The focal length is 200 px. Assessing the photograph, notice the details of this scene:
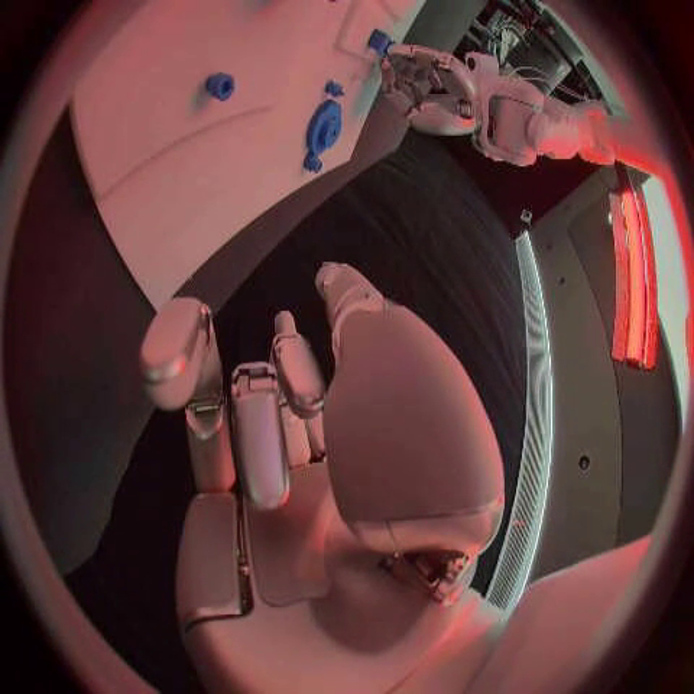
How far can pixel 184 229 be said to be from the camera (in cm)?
11.3

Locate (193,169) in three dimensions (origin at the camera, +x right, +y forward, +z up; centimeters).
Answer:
(-9.9, 8.7, 9.4)

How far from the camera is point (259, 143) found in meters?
0.128

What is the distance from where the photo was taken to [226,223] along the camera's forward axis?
15.8 cm

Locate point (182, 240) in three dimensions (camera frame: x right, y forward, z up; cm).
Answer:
(-12.9, 11.9, 6.8)

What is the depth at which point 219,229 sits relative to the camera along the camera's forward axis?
0.154 metres

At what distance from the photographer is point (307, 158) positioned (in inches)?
7.86

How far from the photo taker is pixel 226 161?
0.362 feet

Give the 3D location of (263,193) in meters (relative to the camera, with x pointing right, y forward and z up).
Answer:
(-0.087, 0.182, 0.137)

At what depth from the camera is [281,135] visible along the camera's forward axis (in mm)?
143

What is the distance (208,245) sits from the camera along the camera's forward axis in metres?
0.152

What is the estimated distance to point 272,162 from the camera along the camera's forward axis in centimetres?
16.1
